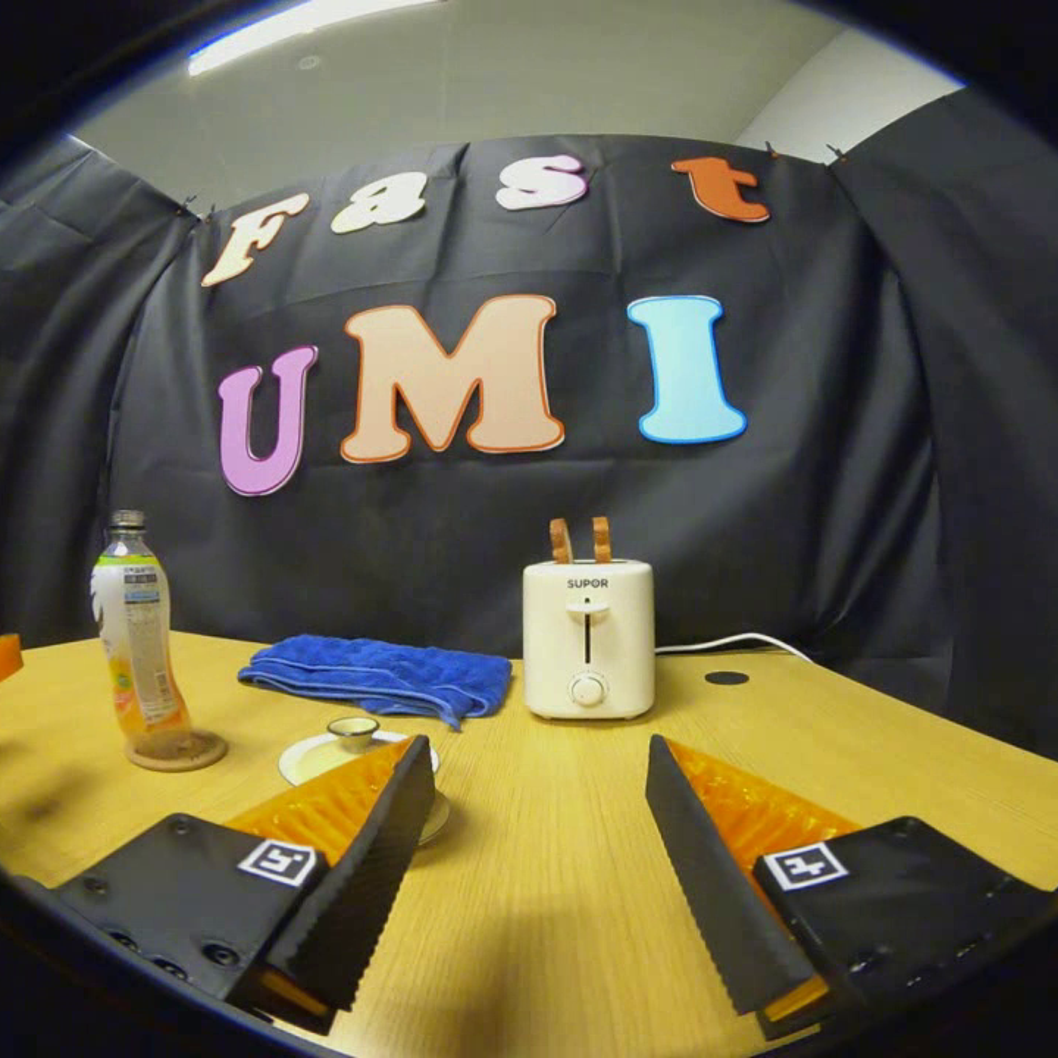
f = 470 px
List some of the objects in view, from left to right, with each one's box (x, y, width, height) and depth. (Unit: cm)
- black curtain: [96, 137, 852, 568], 66.4 cm
- purple letter: [217, 345, 100, 152], 80.8 cm
- blue towel: [238, 635, 273, 95], 48.5 cm
- white plate: [278, 730, 172, 115], 21.2 cm
- white letter: [331, 172, 97, 62], 77.4 cm
- orange letter: [339, 294, 225, 169], 73.7 cm
- white toaster: [523, 558, 132, 162], 42.8 cm
- blue letter: [627, 295, 119, 149], 71.3 cm

